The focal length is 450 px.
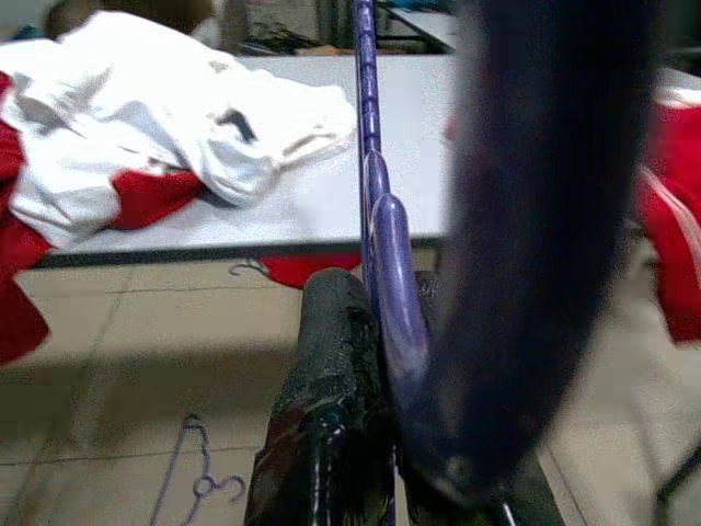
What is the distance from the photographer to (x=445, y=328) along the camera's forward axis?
72mm

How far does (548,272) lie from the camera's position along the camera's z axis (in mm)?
65

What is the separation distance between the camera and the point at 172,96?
395mm

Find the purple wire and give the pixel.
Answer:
(378,219)

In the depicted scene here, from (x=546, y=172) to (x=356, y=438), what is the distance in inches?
1.80

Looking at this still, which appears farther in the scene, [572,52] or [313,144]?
[313,144]

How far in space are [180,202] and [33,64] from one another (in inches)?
6.09

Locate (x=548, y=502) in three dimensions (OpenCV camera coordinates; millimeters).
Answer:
(28, 36, 63)

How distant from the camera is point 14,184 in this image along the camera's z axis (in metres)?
0.319

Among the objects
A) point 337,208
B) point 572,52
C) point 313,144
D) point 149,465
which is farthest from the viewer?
point 149,465

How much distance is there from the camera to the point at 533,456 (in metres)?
0.066

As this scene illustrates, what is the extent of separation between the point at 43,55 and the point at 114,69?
0.052 metres

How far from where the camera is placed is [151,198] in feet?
1.193

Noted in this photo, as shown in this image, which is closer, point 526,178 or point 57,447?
point 526,178

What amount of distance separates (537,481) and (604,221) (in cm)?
4.0

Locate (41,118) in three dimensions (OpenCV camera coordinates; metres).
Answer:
(-0.247, -0.109, 0.340)

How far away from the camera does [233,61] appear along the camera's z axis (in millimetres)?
510

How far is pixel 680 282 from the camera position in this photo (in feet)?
1.193
